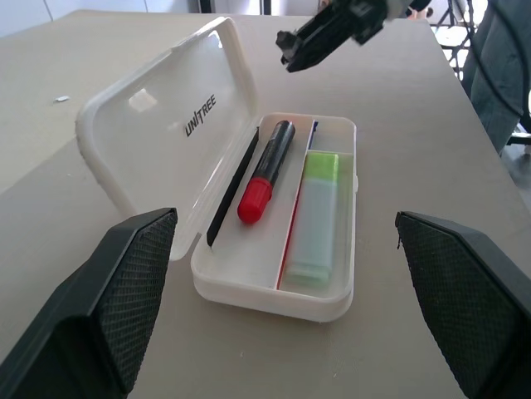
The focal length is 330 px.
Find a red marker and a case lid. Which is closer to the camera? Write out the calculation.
Red marker: pixel (259, 191), depth ≈ 21.7 cm
Case lid: pixel (164, 137), depth ≈ 17.4 cm
Depths: 17.4 < 21.7
Closer to the camera: case lid
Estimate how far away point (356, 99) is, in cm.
35.1
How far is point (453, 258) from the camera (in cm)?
7.3
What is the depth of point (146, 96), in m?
0.161
